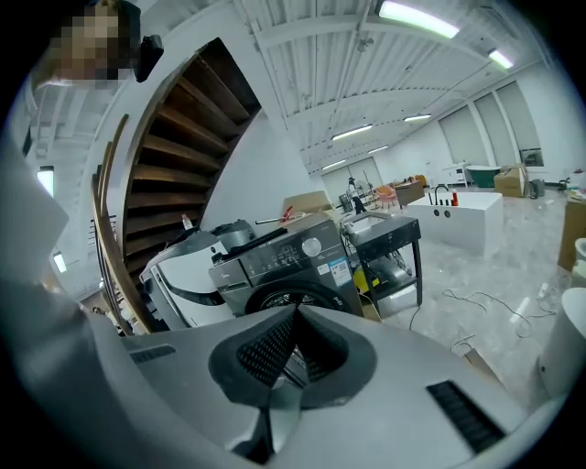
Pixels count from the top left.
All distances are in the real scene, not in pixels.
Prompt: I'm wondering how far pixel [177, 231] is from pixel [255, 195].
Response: 51.8 in

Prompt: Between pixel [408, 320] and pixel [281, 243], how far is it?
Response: 57.1 in

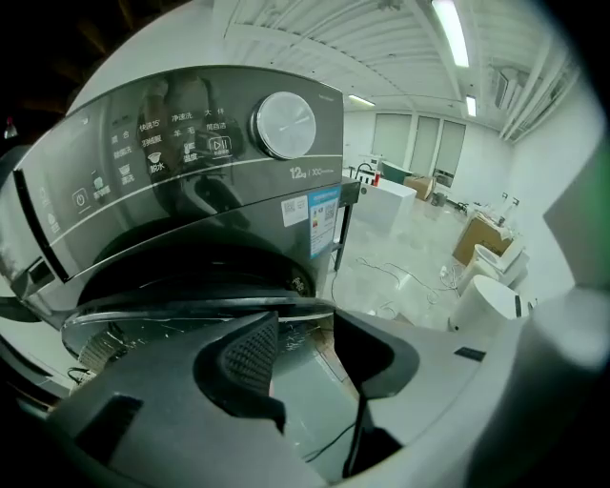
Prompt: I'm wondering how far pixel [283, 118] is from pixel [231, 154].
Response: 2.5 in

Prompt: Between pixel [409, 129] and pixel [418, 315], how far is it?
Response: 255.7 in

